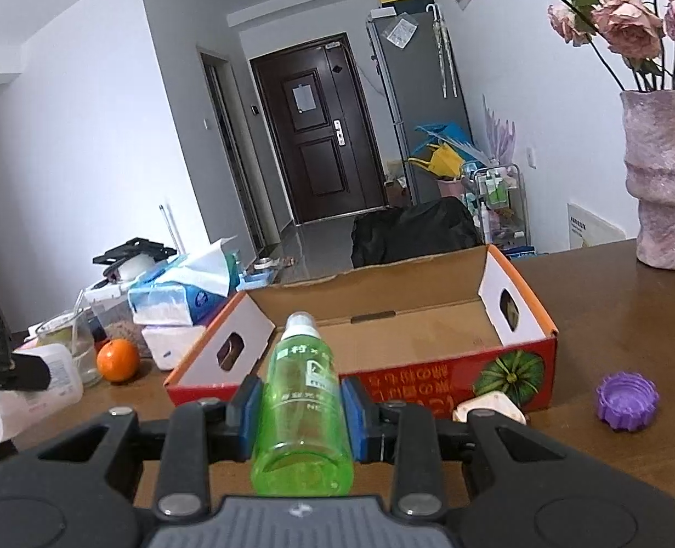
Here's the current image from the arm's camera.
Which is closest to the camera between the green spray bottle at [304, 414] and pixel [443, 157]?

green spray bottle at [304, 414]

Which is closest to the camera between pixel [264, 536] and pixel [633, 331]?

pixel [264, 536]

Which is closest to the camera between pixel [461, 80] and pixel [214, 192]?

pixel [461, 80]

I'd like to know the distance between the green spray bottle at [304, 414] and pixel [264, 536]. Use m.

0.06

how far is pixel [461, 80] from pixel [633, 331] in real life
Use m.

2.69

